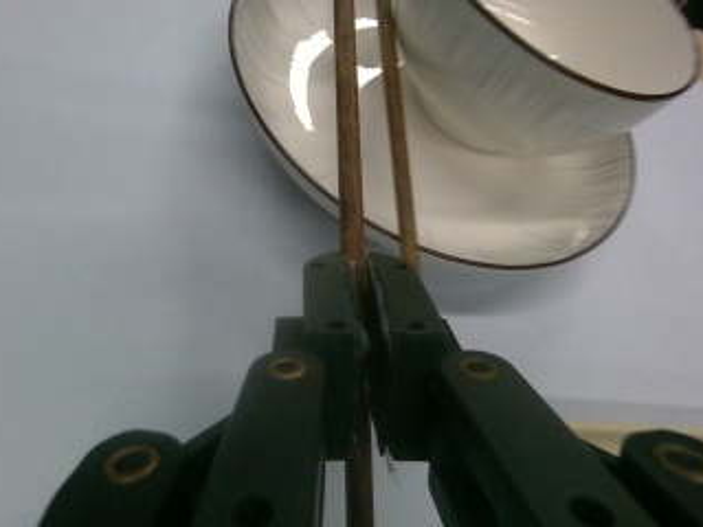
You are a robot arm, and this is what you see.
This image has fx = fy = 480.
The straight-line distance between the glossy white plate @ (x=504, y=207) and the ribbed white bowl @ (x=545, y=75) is 6.9 cm.
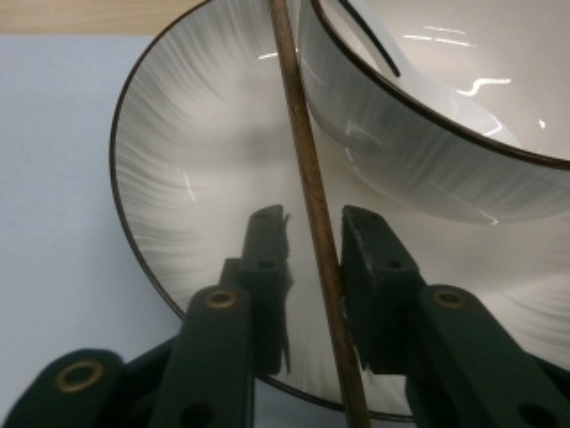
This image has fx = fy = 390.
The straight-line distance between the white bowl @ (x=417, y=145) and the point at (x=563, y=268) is 8.6 cm.
